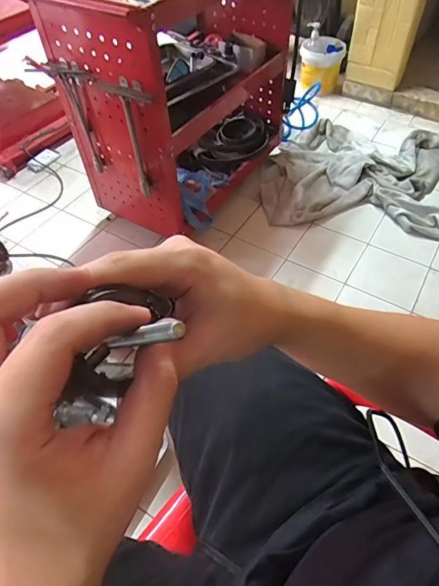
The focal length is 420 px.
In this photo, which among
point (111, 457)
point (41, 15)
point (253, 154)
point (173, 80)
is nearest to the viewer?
point (111, 457)

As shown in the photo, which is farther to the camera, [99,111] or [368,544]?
[99,111]

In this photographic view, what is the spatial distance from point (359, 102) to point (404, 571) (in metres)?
2.27

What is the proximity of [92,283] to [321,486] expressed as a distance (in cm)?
33.6

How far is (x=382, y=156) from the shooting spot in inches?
65.06

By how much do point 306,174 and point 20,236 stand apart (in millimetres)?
1099

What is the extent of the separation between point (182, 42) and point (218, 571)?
1.54m

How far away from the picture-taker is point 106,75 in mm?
1005

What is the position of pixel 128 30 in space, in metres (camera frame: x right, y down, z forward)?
(-0.185, -0.537, 0.838)

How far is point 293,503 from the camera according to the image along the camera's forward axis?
408 mm

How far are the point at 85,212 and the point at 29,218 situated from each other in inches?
8.35

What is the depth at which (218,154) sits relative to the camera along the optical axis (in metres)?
1.58

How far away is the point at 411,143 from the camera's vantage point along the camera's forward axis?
168.4 centimetres

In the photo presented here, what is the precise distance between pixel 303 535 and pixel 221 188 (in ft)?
4.05

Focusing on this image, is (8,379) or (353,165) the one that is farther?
(353,165)

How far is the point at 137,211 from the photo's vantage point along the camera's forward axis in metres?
1.33

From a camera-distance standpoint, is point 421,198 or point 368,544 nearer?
point 368,544

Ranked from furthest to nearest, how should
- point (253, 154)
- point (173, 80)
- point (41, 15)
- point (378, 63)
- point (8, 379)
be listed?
point (378, 63)
point (253, 154)
point (173, 80)
point (41, 15)
point (8, 379)

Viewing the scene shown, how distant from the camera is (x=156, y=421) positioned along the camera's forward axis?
0.16 m

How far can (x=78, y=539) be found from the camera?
14.5 cm

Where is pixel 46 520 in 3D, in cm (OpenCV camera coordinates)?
(-5.6, 7.4, 13.9)

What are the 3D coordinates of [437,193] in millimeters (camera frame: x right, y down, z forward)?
(807, -368, 1516)

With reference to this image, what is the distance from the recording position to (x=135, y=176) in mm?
1238
